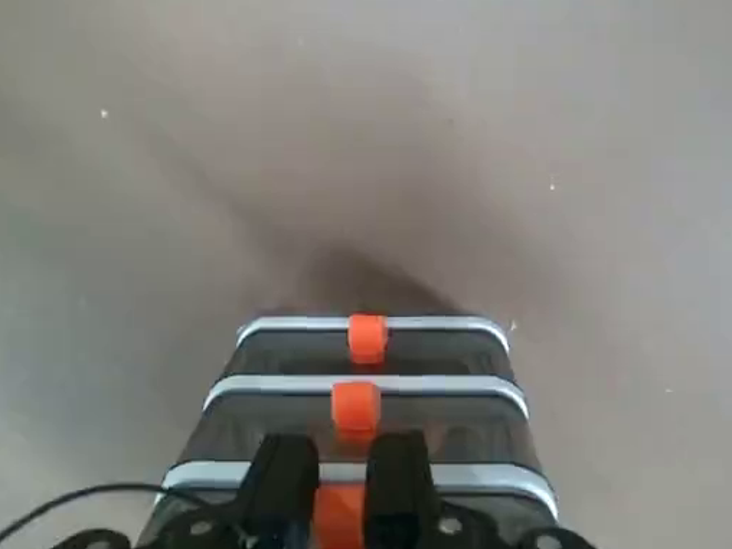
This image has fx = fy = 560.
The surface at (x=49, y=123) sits 24.0 centimeters from the camera.
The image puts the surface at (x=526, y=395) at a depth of 27.8 centimeters.
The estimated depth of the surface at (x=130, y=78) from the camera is 23.0 centimeters.
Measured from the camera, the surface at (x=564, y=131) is 22.4 centimeters away.
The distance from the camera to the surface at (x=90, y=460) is 31.9 centimeters.
